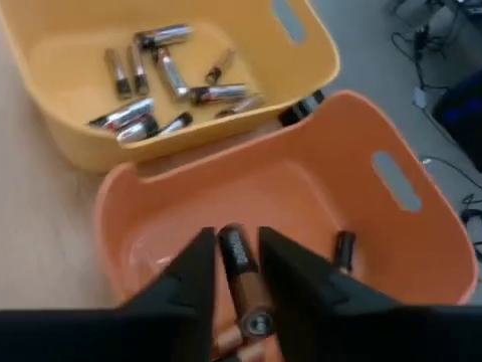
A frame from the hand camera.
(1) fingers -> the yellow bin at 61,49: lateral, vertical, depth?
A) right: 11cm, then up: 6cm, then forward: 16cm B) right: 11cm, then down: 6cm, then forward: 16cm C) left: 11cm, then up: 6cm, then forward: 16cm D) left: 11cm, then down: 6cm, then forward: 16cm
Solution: C
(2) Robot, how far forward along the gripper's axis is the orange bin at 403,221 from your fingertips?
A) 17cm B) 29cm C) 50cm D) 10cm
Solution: D
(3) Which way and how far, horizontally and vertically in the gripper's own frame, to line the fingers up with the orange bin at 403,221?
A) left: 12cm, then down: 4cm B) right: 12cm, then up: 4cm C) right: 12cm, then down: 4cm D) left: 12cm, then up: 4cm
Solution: C
